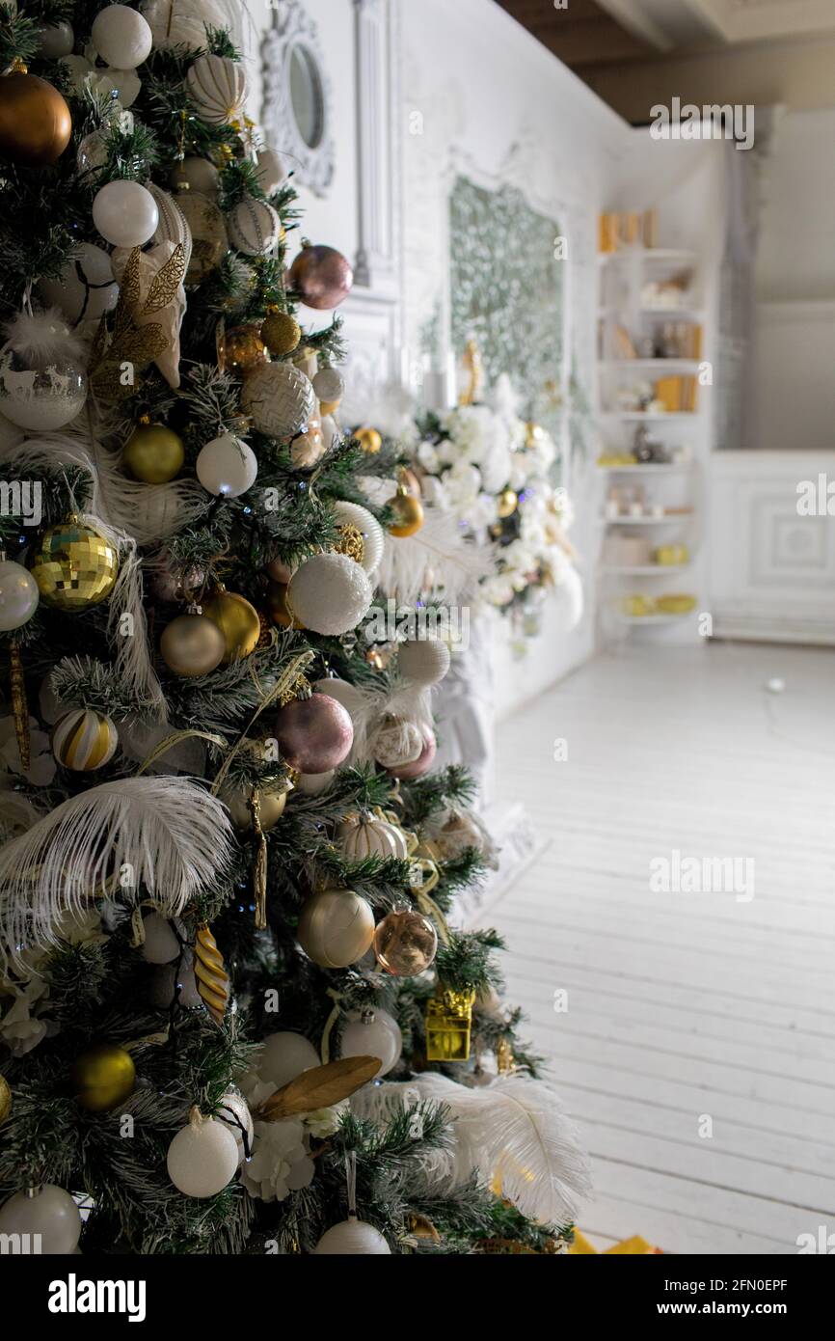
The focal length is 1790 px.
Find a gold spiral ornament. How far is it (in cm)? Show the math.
Position in the image: (210, 975)
Edge pixels: (202, 927), (220, 1024)
Apparent size = sqrt((220 - 202)^2 + (1024 - 927)^2) = 99 px
Actual size: about 9.4 cm
Distance = focal length * actual size / apparent size = 1790 * 9.4 / 99 = 170.0 cm
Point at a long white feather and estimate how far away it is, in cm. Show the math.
Position in the image: (498, 1138)
Edge pixels: (367, 1085), (590, 1185)
Apparent size = sqrt((590 - 367)^2 + (1185 - 1085)^2) = 244 px
Actual size: about 25.2 cm
Distance = focal length * actual size / apparent size = 1790 * 25.2 / 244 = 184.9 cm
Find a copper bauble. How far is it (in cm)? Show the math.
Position in the image: (336, 928)
Edge pixels: (326, 967), (344, 889)
Apparent size = sqrt((344 - 326)^2 + (967 - 889)^2) = 80 px
Actual size: about 8.0 cm
Distance = focal length * actual size / apparent size = 1790 * 8.0 / 80 = 179.0 cm
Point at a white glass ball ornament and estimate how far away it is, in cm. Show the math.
Position in the image: (202, 1156)
Edge pixels: (195, 1195), (209, 1117)
Apparent size = sqrt((209 - 195)^2 + (1195 - 1117)^2) = 79 px
Actual size: about 7.2 cm
Distance = focal length * actual size / apparent size = 1790 * 7.2 / 79 = 163.1 cm
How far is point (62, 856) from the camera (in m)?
1.571
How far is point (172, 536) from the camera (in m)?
1.761
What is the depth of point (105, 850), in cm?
156.1
